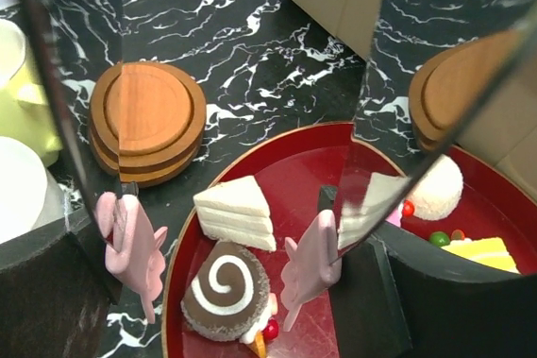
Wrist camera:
If the white puff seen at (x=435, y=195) slid sideways at a constant speed, which way, left or right, would get it out of the photo later?
Options: left | right
Answer: left
If the camera rolled a half turn around its lens axis, which side of the image would the white puff be on, right or left?
Options: right | left
Answer: left
